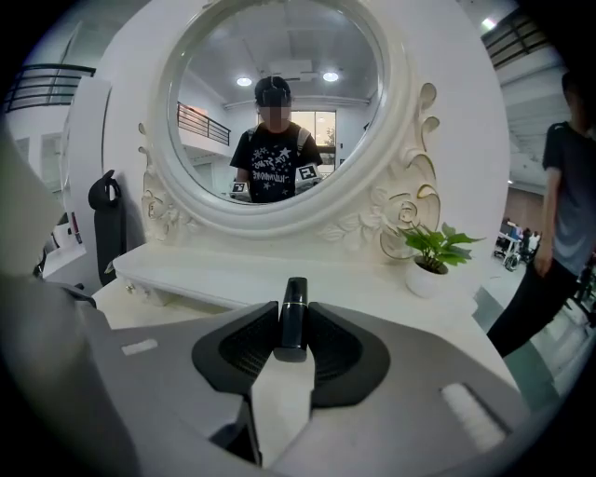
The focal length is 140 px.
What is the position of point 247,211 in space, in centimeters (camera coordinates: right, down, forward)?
(-7.9, -3.7, 21.9)

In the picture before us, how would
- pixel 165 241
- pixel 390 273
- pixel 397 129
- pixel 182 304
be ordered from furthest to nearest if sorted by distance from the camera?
pixel 165 241 → pixel 182 304 → pixel 390 273 → pixel 397 129

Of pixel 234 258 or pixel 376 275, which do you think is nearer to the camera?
pixel 376 275

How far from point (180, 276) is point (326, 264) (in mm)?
253

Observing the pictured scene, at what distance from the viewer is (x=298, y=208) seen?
0.204 m

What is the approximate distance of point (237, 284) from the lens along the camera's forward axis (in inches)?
7.42

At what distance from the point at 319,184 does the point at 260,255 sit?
0.163m

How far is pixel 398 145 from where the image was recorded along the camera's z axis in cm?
15.3

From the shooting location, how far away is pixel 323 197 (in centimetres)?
19.3

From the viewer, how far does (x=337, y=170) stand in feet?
0.602

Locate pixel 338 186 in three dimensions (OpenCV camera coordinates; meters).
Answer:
(0.059, -0.067, 0.186)

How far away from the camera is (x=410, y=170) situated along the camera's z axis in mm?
165

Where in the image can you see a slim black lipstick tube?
[295, 312]

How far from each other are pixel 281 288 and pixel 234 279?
0.075 meters

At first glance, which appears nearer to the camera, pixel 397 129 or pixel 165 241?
pixel 397 129

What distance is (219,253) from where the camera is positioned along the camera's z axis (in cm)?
26.9

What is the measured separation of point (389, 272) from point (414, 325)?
0.342 ft

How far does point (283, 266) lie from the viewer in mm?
236
